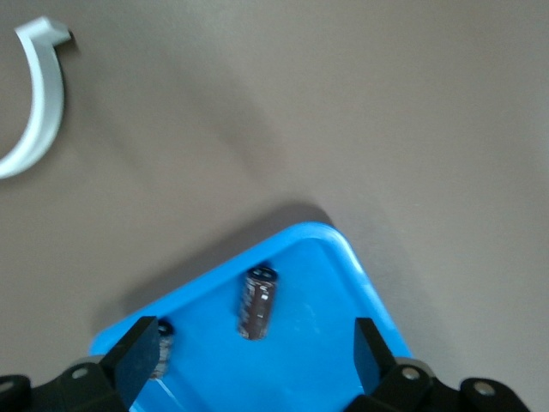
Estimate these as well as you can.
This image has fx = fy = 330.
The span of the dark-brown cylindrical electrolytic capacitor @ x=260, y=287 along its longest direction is 2.6 in.
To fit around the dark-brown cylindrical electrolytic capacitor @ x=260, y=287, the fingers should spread 1.0 in.
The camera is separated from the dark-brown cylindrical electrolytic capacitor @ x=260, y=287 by 11.3 in.
